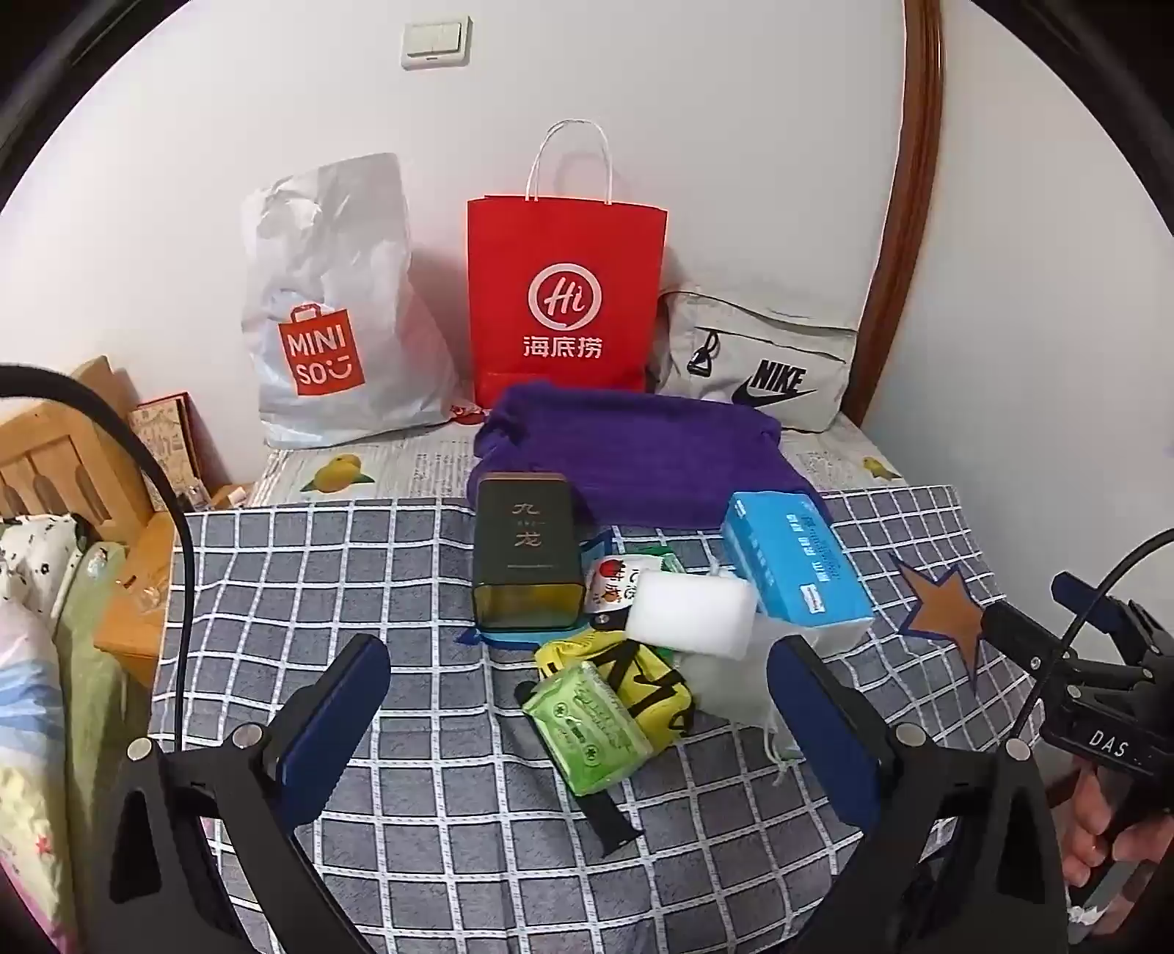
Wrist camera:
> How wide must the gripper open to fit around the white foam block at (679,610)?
Approximately 1.9 inches.
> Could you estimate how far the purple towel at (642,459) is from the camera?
It's about 20.5 inches away.
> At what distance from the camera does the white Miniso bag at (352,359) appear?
The camera is 16.1 inches from the white Miniso bag at (352,359).
